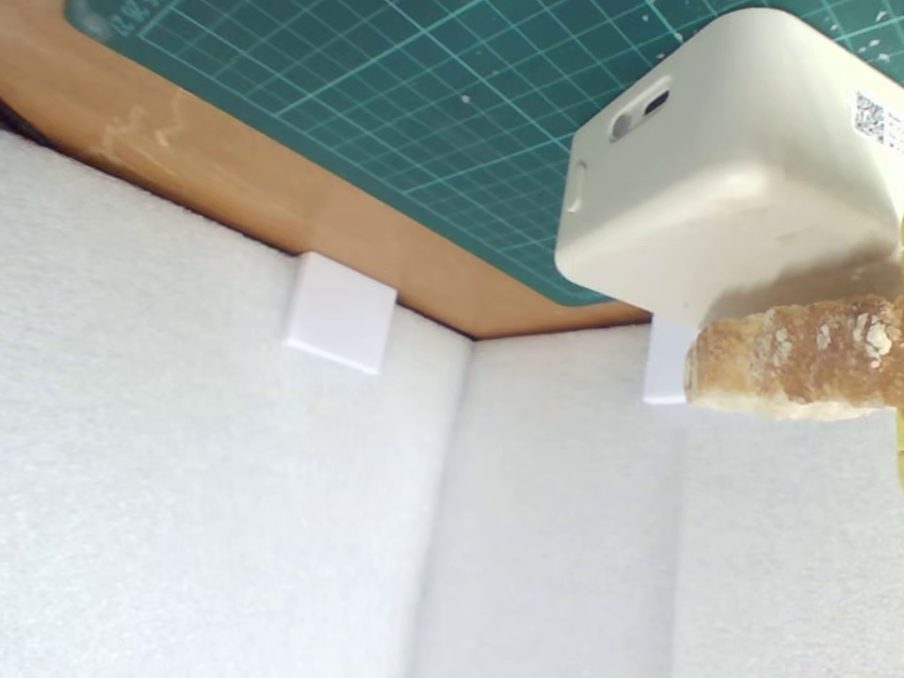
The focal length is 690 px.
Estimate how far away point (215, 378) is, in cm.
43.8
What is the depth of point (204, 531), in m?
0.427
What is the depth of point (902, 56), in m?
0.222
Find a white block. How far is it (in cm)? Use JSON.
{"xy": [341, 304], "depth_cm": 49.7}
